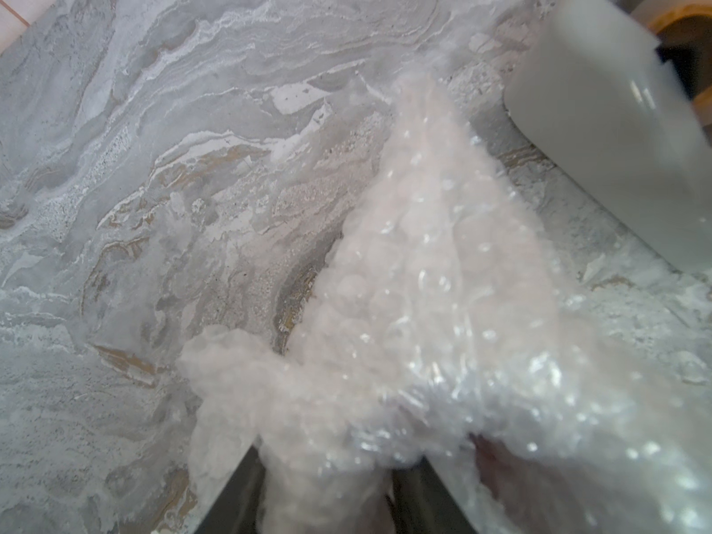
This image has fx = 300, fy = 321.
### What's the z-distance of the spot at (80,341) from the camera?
~7 inches

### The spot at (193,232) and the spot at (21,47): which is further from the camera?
the spot at (21,47)

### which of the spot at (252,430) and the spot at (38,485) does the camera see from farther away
the spot at (38,485)

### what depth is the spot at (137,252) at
~7 inches

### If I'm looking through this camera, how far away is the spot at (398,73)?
~7 inches

